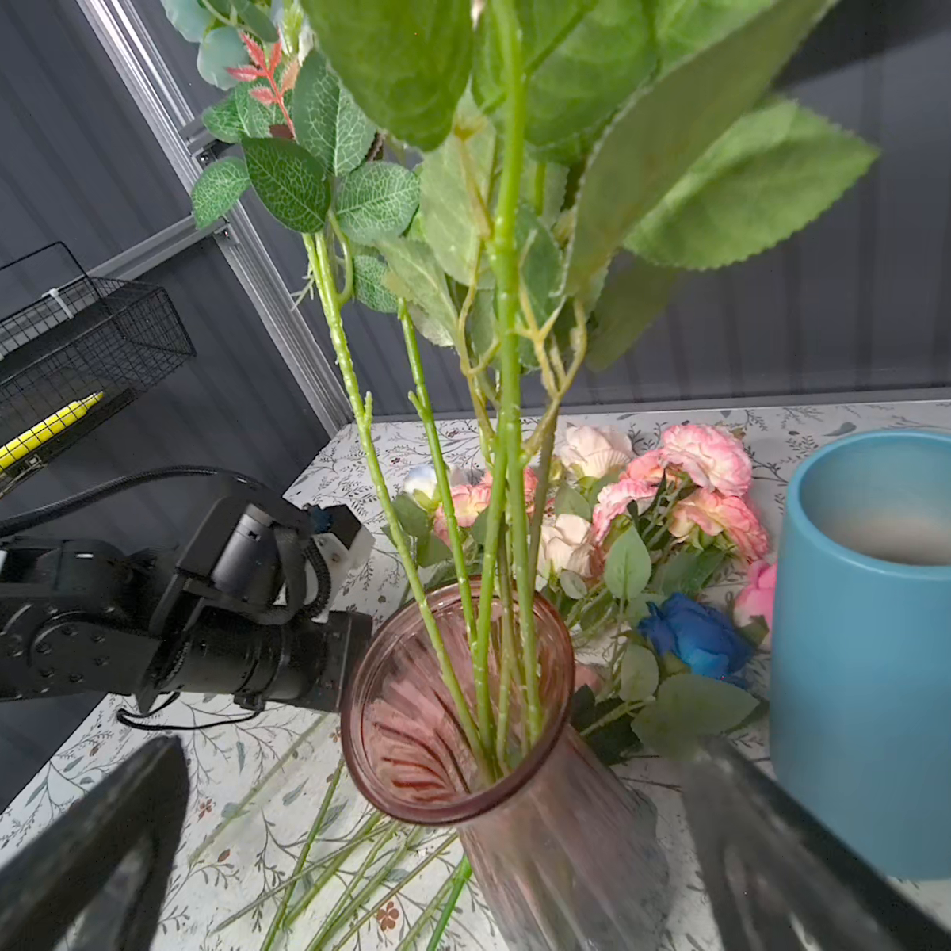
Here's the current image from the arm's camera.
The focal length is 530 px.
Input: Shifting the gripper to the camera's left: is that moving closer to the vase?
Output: no
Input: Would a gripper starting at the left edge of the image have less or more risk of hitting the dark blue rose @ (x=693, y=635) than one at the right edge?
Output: less
